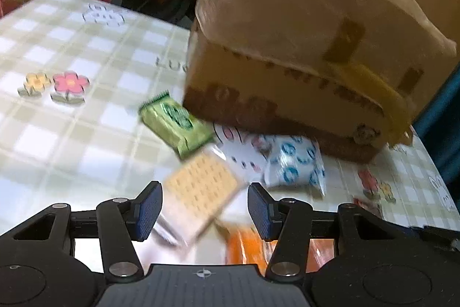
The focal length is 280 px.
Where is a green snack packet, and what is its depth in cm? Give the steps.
Pixel: (162, 114)
Edges: (161, 138), (187, 110)
Size in the image = √((187 − 161)² + (138 − 110)²) = 38 px
Physical size ≈ 4.1 cm
Distance from the camera = focal length × physical size / size in the image = 280 × 4.1 / 38 = 30.2 cm
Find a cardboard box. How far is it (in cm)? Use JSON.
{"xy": [233, 89], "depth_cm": 29.1}
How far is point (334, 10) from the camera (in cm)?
22.0
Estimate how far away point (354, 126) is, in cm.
32.1
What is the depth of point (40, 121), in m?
0.241
